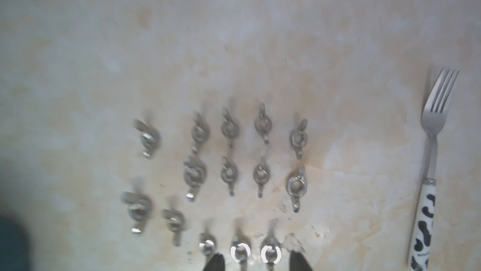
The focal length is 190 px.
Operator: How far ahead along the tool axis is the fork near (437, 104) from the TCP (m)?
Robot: 0.114m along the approach axis.
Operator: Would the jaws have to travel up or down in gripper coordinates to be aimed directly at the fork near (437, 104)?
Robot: Move the gripper up.
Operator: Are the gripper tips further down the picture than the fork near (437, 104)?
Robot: Yes.
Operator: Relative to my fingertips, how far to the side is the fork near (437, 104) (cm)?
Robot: Looks like 16.4cm to the right.
